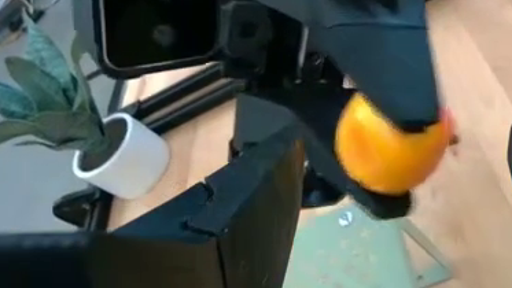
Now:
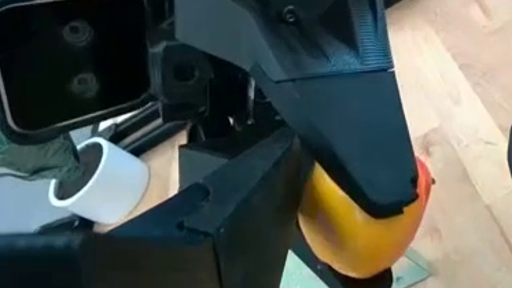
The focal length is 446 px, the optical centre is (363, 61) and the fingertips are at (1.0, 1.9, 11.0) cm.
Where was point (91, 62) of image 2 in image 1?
[171, 15]
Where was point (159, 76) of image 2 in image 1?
[227, 31]
